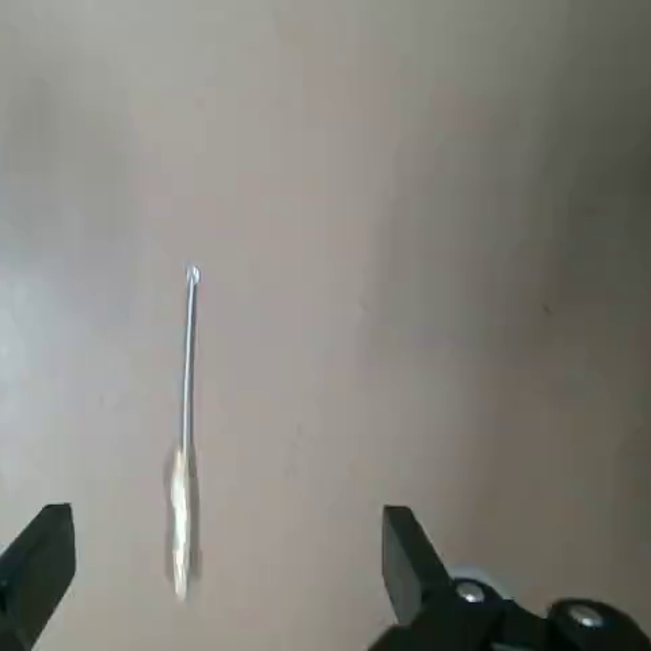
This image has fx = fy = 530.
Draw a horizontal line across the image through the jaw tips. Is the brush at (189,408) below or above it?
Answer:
above
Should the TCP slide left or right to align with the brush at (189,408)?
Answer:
left
